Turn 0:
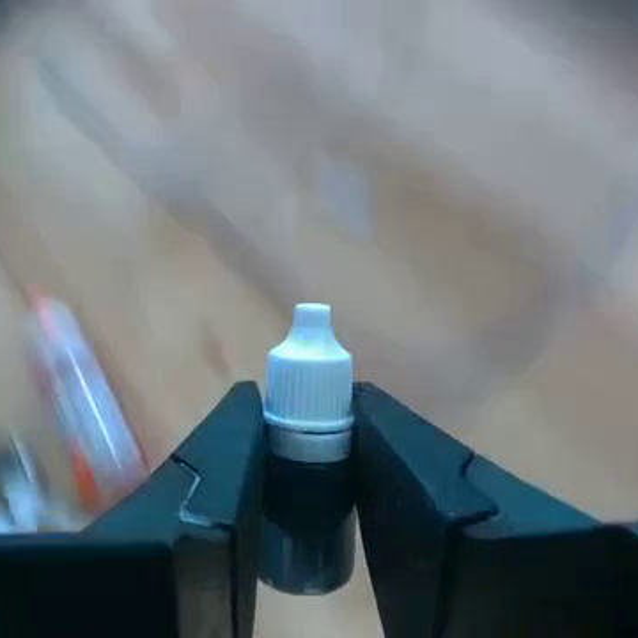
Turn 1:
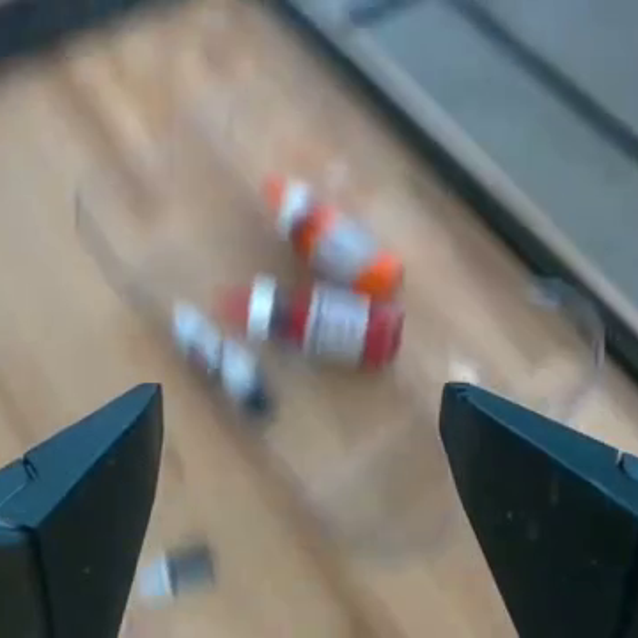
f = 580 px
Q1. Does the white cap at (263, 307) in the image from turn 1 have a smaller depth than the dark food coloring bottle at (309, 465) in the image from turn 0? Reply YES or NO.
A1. NO

